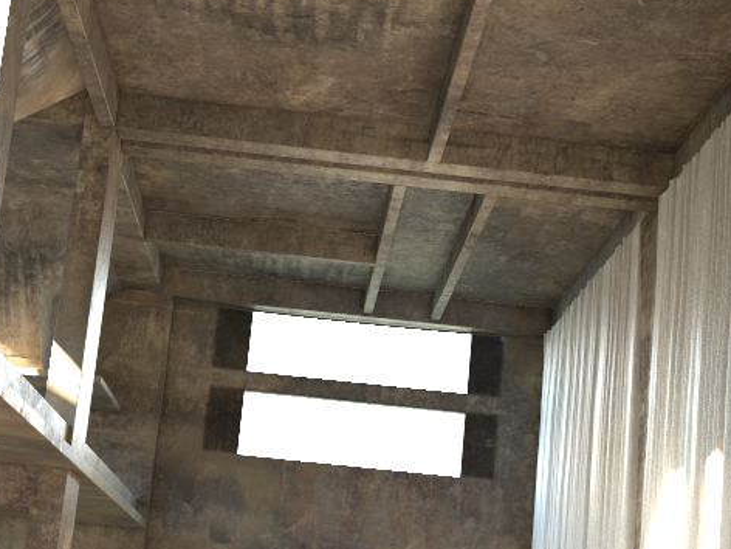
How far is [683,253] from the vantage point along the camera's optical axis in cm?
1831

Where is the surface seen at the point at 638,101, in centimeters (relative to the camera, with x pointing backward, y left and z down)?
(-1863, -367, -230)

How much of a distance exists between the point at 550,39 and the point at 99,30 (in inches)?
228

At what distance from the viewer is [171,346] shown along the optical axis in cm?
2865

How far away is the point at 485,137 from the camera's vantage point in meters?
20.1

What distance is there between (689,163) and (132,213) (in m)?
9.76

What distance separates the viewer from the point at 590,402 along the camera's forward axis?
22.9 meters

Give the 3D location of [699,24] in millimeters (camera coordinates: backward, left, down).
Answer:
(-16394, -3928, -2921)

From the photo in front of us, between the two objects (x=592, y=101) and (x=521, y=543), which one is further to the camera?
(x=521, y=543)

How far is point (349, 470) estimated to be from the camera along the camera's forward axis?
2816 cm

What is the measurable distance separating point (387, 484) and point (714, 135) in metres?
12.9

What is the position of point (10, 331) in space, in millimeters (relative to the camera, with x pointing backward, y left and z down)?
(-25298, 6621, 1062)

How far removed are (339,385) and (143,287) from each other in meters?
4.59

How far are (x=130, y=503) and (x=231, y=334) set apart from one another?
436 centimetres

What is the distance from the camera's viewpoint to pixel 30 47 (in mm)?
17593

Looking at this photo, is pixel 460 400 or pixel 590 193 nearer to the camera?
pixel 590 193

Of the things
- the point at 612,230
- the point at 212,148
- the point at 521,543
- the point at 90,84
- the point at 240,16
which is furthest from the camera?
the point at 521,543

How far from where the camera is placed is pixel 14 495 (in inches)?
721

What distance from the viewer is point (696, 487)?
53.5 ft

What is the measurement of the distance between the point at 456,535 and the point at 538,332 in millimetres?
4635

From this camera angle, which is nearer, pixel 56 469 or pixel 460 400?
pixel 56 469

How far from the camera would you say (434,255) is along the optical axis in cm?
2615

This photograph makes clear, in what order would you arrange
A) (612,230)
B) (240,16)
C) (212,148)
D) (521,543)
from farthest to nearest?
(521,543), (612,230), (212,148), (240,16)
